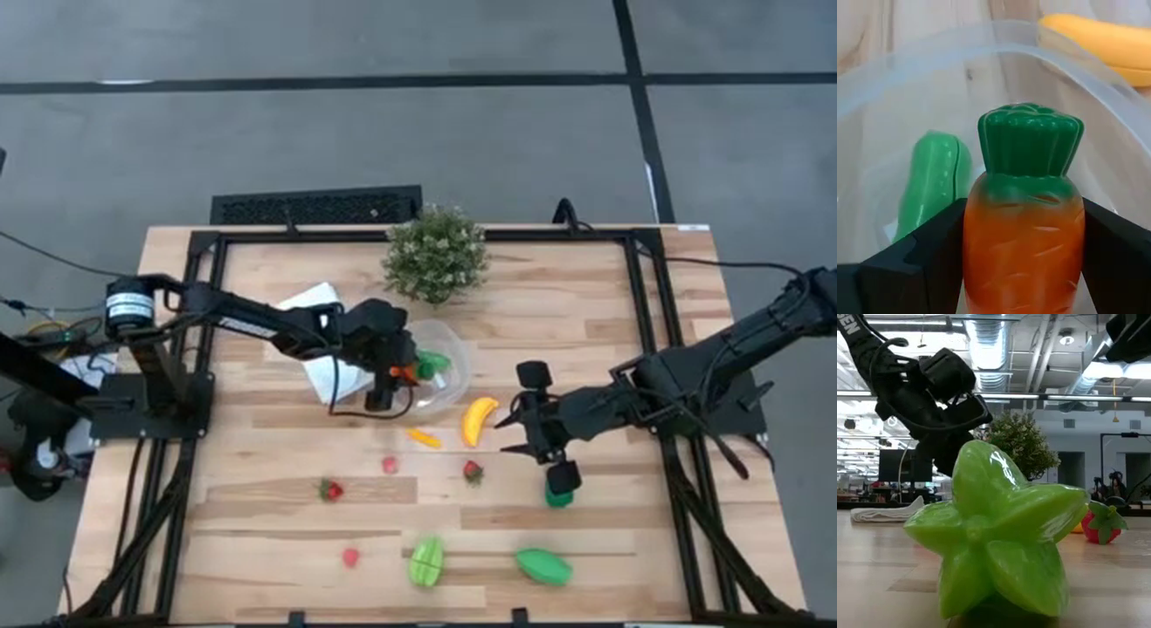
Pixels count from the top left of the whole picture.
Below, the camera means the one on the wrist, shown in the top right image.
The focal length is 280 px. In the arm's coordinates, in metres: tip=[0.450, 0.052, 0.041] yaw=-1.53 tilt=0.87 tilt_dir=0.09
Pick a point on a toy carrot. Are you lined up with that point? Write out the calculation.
Toy carrot: pixel (1024, 227)
Going straight down, the gripper lands at: (1017, 209)
Offset right in the picture ≈ 0.000 m
Offset up in the picture ≈ -0.015 m
Picture right, in the arm's axes = (cos(yaw), sin(yaw)) = (cos(-1.53), sin(-1.53)) = (0.041, -0.999)
Picture up, in the arm's axes = (-sin(yaw), cos(yaw)) = (0.999, 0.041)
Move = offset right × picture right + offset up × picture up = 0.000 × (0.041, -0.999) + (-0.015) × (0.999, 0.041) = (-0.015, -0.001) m
Goal = tip + move = (0.450, 0.052) + (-0.015, -0.001) = (0.435, 0.051) m
Length of the move = √((-0.015)² + (-0.001)²) = 0.015 m
Lined up (within 0.02 m)? 0.015 < 0.02, so yes
